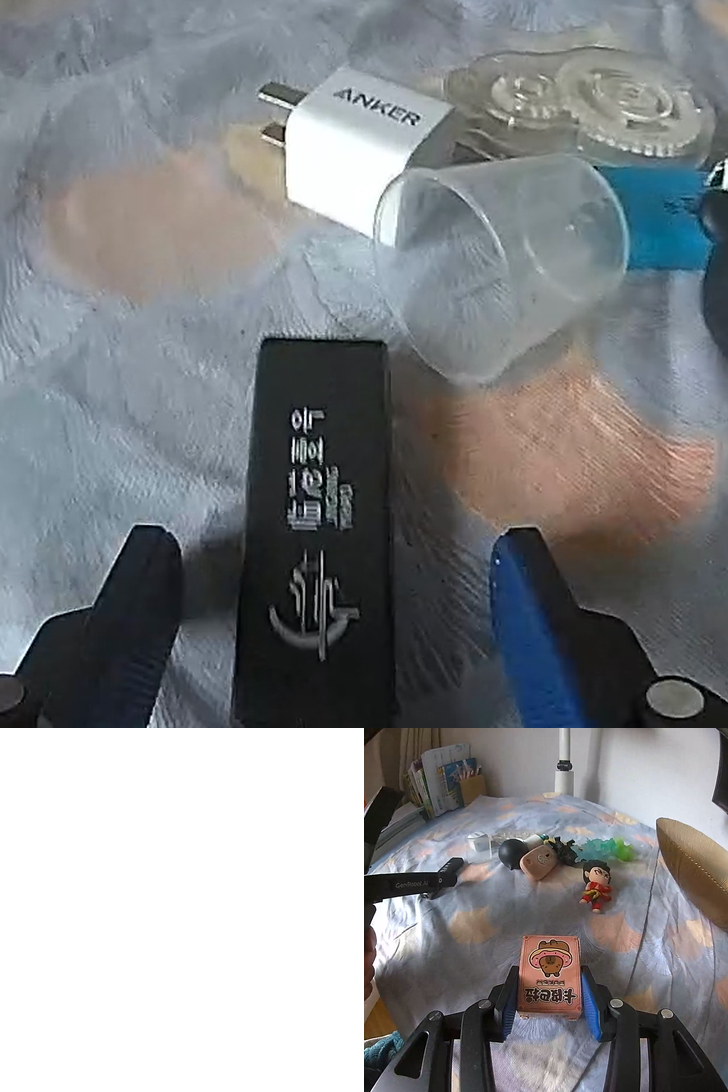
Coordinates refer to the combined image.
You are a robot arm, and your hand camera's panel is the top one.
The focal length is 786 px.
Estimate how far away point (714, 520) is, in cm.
13.2
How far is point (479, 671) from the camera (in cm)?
11.7
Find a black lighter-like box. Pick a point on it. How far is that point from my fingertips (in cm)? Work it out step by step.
Where the fingertips would meet: at (326, 549), depth ≈ 13.1 cm
Black lighter-like box: at (320, 553), depth ≈ 11.7 cm
Forward = object depth - fingertip depth = 11.7 - 13.1 = -1.4 cm
Right of the fingertips ≈ -0.1 cm
Down from the fingertips ≈ -0.3 cm
Straight-line distance = sqrt(forward^2 + right^2 + down^2) = sqrt((-1.4)^2 + (-0.1)^2 + (-0.3)^2) = 1.4 cm
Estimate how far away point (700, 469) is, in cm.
13.8
